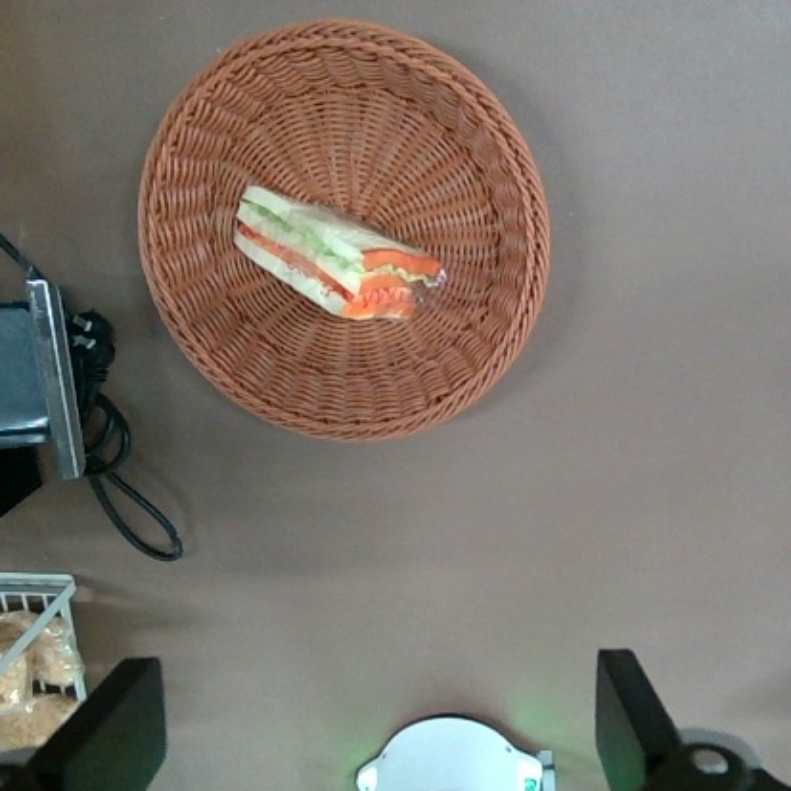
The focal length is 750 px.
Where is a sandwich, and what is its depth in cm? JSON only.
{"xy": [336, 257], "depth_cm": 47.1}
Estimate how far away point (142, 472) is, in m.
0.654
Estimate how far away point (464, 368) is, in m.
0.576
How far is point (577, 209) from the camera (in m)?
0.571
